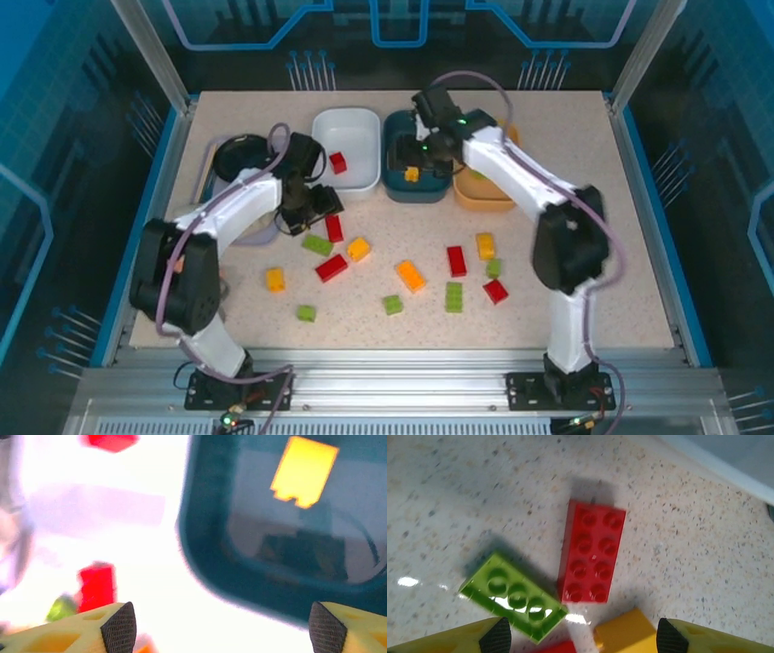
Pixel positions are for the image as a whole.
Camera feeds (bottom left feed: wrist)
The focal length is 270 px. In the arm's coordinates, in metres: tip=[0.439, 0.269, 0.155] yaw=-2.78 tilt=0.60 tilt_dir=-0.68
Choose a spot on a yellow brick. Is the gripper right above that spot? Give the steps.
Yellow brick: at (304, 471)
Spot straight below the gripper: (276, 566)
Offset right in the picture ~ 0.026 m
Offset up in the picture ~ 0.069 m
Picture right, in the arm's axes = (cos(yaw), sin(yaw)) = (cos(-2.78), sin(-2.78)) = (-0.935, -0.354)
Picture up, in the arm's axes = (-sin(yaw), cos(yaw)) = (0.354, -0.935)
Move = offset right * picture right + offset up * picture up = 0.026 * (-0.935, -0.354) + 0.069 * (0.354, -0.935) = (0.000, -0.074) m
Goal = tip + move = (0.439, 0.269) + (0.000, -0.074) = (0.439, 0.195) m
Length of the move = sqrt(0.000**2 + (-0.074)**2) = 0.074 m
Lined up (within 0.02 m)? 0.074 >= 0.02, so no
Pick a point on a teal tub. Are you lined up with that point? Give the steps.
Teal tub: at (223, 487)
Spot straight below the gripper: (276, 566)
Offset right in the picture ~ -0.042 m
Offset up in the picture ~ 0.067 m
Picture right, in the arm's axes = (cos(yaw), sin(yaw)) = (cos(-2.78), sin(-2.78)) = (-0.935, -0.354)
Picture up, in the arm's axes = (-sin(yaw), cos(yaw)) = (0.354, -0.935)
Move = offset right * picture right + offset up * picture up = -0.042 * (-0.935, -0.354) + 0.067 * (0.354, -0.935) = (0.063, -0.048) m
Goal = tip + move = (0.439, 0.269) + (0.063, -0.048) = (0.502, 0.221) m
Length of the move = sqrt(0.063**2 + (-0.048)**2) = 0.079 m
Lined up (within 0.02 m)? 0.079 >= 0.02, so no
